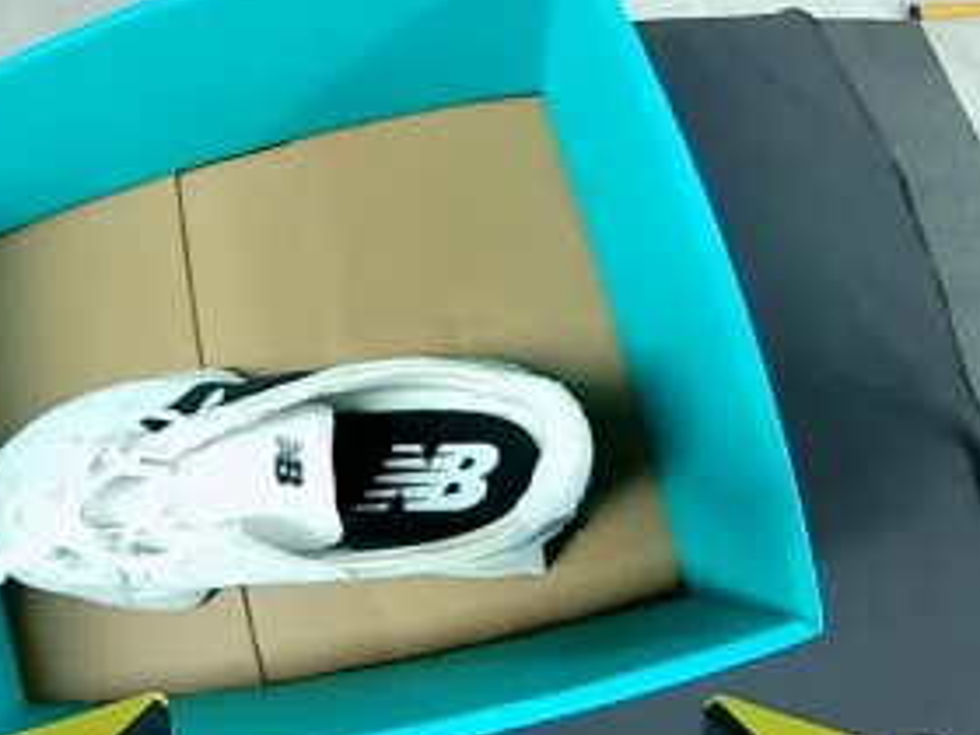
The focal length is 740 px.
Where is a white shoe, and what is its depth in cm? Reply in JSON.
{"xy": [155, 491], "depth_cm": 27.1}
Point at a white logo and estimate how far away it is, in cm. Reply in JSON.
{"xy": [442, 481], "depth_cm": 30.6}
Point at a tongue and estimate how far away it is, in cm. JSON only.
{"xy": [264, 481], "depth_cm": 26.3}
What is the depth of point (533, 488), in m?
0.248
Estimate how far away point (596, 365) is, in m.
0.359
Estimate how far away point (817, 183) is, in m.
0.374
